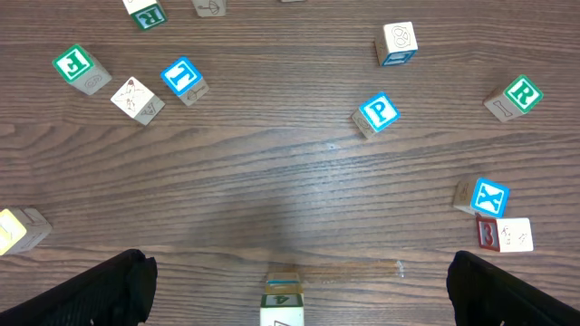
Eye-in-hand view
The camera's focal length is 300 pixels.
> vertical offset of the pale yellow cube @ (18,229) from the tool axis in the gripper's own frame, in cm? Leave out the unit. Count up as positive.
-9
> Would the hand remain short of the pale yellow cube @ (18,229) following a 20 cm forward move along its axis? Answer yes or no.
No
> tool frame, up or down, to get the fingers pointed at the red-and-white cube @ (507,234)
down
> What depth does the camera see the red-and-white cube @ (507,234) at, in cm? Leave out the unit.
27
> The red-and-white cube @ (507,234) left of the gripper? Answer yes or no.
No
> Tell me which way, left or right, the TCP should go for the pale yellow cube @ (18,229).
left
